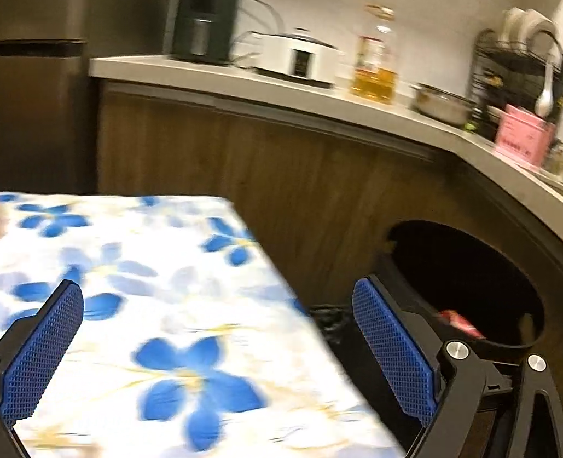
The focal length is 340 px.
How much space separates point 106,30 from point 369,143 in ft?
2.480

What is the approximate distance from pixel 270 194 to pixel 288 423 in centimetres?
69.1

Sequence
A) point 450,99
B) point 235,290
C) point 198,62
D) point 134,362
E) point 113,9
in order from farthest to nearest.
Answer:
point 450,99 > point 198,62 > point 113,9 > point 235,290 > point 134,362

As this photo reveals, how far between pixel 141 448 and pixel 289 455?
95 mm

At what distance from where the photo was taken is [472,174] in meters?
0.709

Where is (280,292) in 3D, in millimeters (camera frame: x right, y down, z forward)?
(0, 68, 356)

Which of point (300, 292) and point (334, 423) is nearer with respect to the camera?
point (334, 423)

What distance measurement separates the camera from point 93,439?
0.490 feet

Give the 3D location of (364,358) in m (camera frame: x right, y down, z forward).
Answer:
(0.086, 0.129, 0.311)

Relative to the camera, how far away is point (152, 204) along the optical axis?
17.73 inches

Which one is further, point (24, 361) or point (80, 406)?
point (80, 406)

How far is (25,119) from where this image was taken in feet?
2.061

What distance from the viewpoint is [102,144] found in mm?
801

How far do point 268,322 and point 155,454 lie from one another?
6.60 inches

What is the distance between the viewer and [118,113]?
0.758 meters

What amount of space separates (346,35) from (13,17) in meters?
1.145

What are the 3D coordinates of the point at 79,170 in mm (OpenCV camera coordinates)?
(-536, -149, 762)

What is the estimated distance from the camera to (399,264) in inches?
16.49

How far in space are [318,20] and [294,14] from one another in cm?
9.6

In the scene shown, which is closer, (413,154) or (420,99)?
(413,154)

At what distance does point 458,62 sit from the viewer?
1.168 metres

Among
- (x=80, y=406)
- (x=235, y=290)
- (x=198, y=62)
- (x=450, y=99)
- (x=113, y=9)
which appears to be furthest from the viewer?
(x=450, y=99)

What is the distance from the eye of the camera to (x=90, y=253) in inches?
11.92
